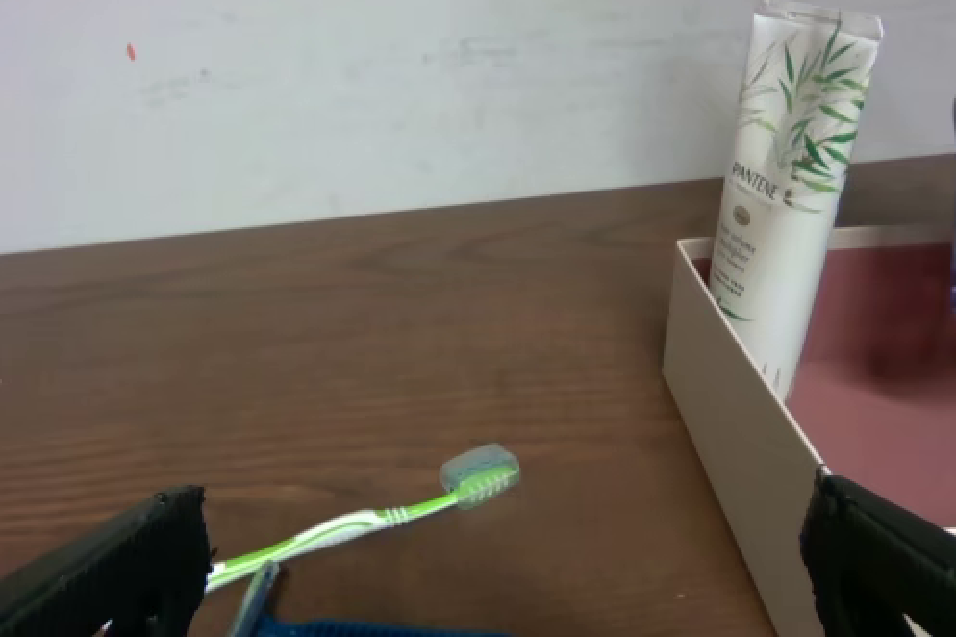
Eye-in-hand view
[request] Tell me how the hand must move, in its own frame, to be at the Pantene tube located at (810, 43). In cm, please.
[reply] right: 12.5 centimeters, up: 5.3 centimeters, forward: 19.2 centimeters
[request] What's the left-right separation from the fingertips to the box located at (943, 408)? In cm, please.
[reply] right: 25.3 centimeters
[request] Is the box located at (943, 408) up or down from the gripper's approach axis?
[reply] down
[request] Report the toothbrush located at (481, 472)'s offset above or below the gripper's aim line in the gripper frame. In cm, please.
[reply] down: 14.9 centimeters
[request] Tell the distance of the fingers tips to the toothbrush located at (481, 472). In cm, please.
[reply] ~22.9 centimeters
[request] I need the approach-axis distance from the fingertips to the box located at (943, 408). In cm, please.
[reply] ~21.4 centimeters
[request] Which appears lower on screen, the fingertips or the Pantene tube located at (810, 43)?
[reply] the fingertips
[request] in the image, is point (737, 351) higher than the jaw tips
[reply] yes
